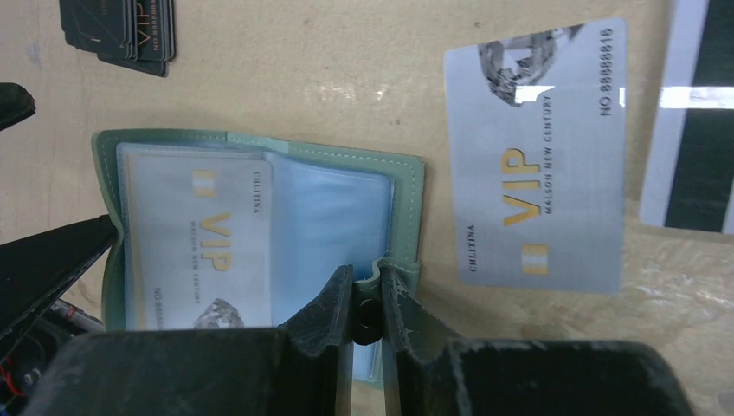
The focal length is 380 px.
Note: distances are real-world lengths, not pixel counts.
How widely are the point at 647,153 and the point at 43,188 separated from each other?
356 millimetres

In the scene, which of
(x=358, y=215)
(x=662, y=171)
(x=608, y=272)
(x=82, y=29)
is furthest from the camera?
(x=82, y=29)

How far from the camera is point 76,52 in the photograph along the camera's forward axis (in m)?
0.218

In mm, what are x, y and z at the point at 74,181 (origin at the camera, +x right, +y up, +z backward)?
(-200, 21, -248)

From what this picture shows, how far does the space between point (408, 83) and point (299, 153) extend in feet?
0.180

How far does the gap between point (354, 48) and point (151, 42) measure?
112mm

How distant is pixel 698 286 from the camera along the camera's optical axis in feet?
0.371

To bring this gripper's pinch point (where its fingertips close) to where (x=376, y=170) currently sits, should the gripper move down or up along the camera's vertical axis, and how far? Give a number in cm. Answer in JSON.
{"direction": "up", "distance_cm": 4.3}

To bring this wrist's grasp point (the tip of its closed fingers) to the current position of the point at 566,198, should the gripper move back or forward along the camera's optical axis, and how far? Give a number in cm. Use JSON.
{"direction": "back", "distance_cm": 2.5}

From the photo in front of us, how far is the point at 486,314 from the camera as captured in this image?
144mm

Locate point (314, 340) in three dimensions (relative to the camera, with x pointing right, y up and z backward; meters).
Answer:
(-0.012, -0.026, -0.077)

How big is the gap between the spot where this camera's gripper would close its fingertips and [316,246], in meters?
0.027

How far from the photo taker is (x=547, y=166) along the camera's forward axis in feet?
0.406

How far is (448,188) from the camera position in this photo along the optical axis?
0.140 metres

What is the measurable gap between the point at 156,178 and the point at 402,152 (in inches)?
3.98

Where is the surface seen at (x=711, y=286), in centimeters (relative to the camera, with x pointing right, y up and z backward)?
(10.1, -2.2, -11.2)

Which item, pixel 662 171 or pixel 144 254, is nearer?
pixel 662 171

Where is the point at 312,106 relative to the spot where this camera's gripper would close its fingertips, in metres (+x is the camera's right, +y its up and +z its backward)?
(-0.024, 0.071, -0.009)

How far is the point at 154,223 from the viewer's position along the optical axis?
0.518 feet

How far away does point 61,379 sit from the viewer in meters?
0.032

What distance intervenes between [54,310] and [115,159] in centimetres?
23.8

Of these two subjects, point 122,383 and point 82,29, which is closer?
point 122,383

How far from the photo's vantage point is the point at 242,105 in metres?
0.173

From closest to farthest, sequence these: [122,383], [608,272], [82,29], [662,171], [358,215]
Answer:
[122,383], [662,171], [608,272], [358,215], [82,29]

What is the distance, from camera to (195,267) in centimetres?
16.4

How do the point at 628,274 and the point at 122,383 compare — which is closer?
the point at 122,383

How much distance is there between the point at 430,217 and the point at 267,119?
8.6 centimetres
